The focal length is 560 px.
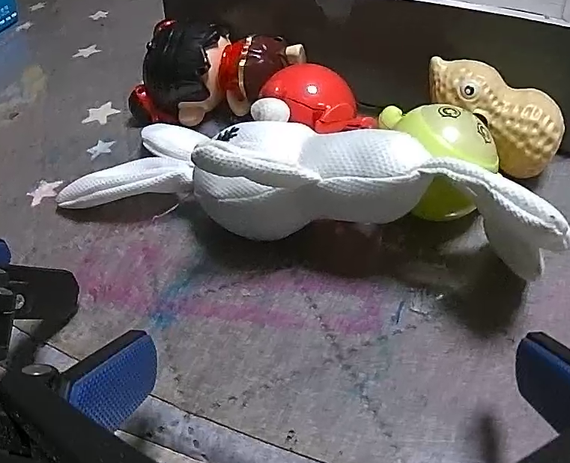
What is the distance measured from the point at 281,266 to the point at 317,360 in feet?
0.160

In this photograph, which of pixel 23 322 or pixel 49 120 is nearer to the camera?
pixel 23 322

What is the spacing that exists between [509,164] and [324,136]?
0.309 ft

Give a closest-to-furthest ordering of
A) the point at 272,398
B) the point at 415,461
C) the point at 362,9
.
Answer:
the point at 415,461 < the point at 272,398 < the point at 362,9

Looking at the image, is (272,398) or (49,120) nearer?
(272,398)

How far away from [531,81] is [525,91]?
0.018 meters

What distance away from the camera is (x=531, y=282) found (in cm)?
20.7

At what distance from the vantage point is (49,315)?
0.198 m

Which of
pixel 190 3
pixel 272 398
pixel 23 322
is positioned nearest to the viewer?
pixel 272 398

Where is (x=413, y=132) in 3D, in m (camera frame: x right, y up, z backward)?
(0.050, 0.039, -0.212)

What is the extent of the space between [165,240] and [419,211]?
0.364 ft

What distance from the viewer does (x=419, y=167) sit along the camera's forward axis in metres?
0.180

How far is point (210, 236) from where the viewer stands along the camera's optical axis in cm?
24.4

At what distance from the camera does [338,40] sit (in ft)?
0.966

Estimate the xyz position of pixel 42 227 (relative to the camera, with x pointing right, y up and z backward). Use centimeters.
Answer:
(-12.1, 0.1, -25.9)

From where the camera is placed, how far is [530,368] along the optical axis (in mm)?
117

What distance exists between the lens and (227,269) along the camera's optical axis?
0.229m

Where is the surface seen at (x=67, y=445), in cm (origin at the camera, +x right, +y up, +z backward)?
(-3.0, -2.9, -6.8)

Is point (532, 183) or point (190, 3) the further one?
point (190, 3)

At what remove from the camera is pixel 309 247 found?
23.4 centimetres

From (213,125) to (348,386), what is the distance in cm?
18.6

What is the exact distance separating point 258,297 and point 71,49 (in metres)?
0.331

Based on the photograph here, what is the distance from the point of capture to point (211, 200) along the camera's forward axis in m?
0.216
